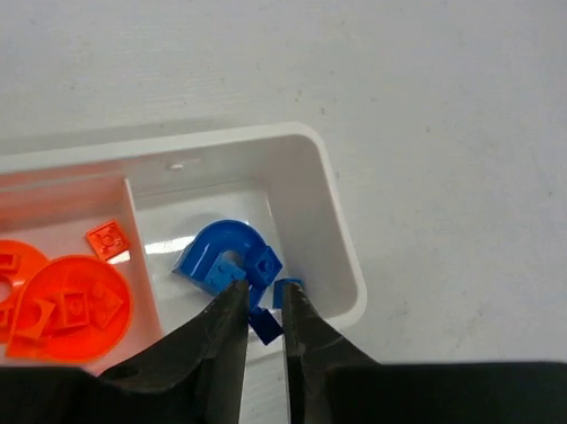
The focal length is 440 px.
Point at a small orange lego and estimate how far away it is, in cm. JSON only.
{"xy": [108, 241], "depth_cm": 21.9}
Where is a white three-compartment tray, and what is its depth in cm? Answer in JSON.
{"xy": [259, 175], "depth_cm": 24.5}
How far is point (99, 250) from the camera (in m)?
0.217
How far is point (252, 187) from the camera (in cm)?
25.5
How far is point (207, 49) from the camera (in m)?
0.267
